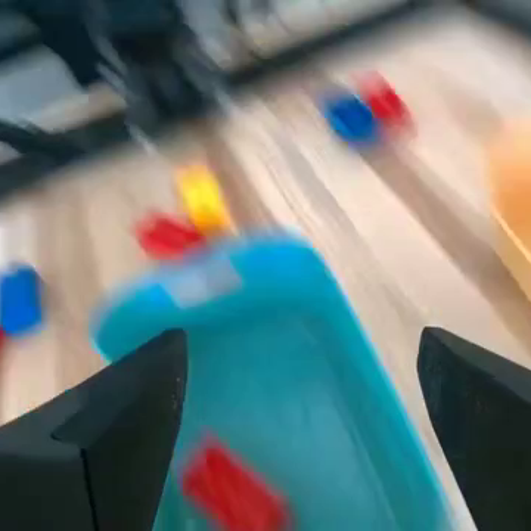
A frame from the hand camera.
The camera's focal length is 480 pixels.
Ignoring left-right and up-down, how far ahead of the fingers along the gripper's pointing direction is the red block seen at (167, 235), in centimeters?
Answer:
~30.1 centimeters
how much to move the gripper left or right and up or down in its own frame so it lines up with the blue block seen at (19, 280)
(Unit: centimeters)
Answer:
22.5 centimeters to the left and 10.6 centimeters down
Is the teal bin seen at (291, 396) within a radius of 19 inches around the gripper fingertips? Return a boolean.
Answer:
true
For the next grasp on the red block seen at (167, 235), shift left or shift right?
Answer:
left
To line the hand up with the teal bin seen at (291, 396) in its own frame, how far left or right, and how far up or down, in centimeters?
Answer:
0.9 centimeters to the right and 13.0 centimeters down
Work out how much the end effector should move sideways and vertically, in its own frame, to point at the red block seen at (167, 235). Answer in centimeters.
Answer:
9.1 centimeters to the left and 6.5 centimeters down
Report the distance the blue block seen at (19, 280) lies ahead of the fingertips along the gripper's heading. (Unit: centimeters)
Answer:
~29.5 centimeters
